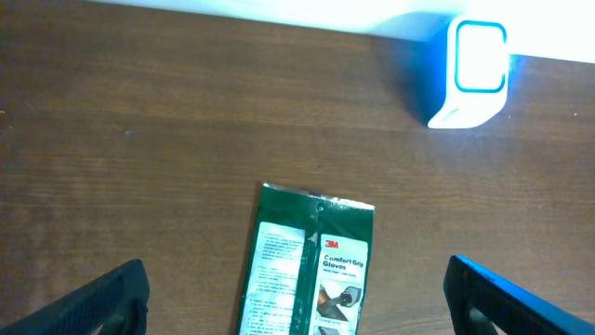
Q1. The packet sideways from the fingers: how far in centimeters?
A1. right 1.2

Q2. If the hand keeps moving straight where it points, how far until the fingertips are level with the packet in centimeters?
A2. 18.9

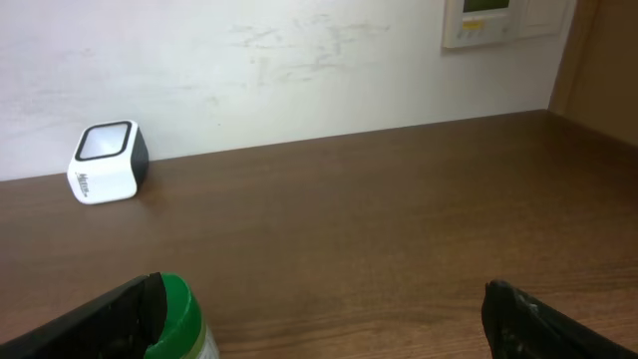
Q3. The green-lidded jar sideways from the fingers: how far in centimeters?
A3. left 7.5

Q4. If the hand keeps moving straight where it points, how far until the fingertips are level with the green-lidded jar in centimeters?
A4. 5.7

